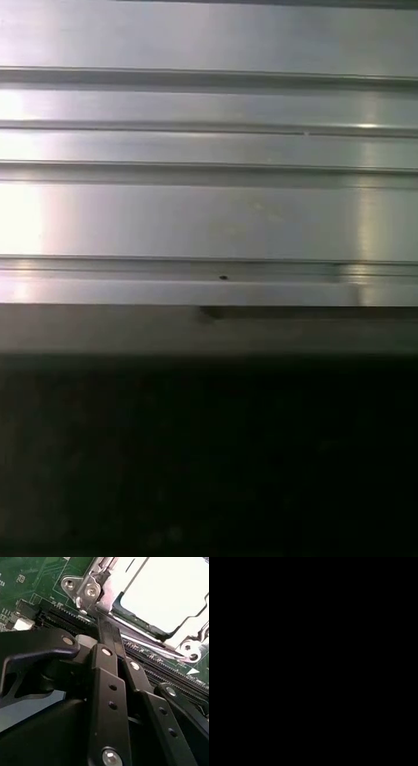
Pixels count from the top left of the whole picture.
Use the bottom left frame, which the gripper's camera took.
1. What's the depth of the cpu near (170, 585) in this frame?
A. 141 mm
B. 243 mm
A.
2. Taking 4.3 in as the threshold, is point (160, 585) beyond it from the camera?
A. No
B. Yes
B.
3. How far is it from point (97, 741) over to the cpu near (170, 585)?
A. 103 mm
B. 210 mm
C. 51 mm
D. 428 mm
A.
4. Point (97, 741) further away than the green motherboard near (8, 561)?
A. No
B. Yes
A.
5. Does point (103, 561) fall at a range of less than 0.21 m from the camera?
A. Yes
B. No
A.
